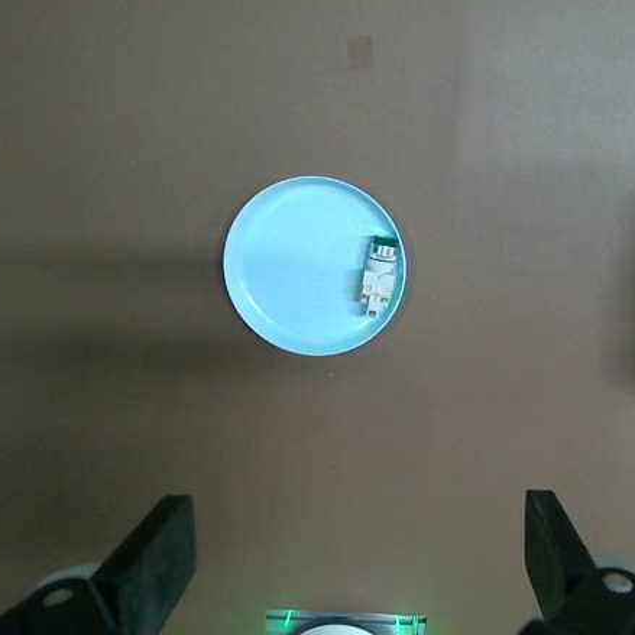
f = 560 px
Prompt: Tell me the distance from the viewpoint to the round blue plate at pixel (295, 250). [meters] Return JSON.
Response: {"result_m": 0.578}

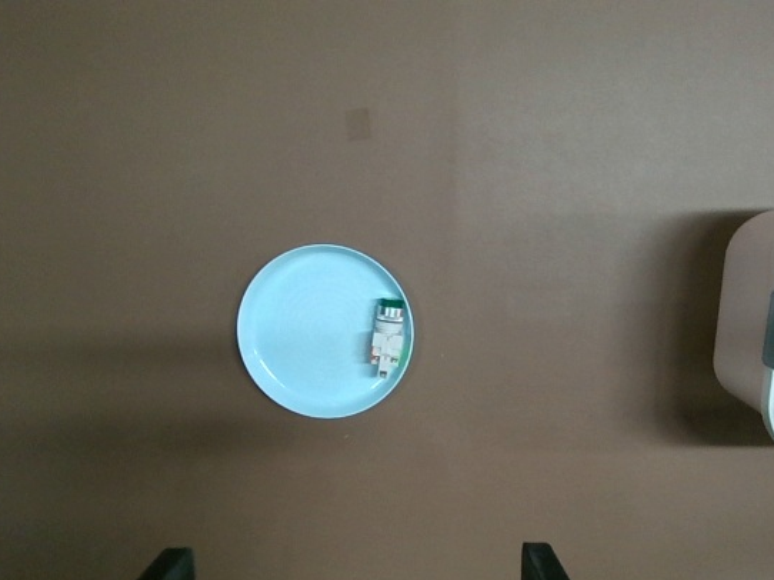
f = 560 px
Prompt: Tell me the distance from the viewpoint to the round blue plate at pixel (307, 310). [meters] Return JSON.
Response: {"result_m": 0.590}

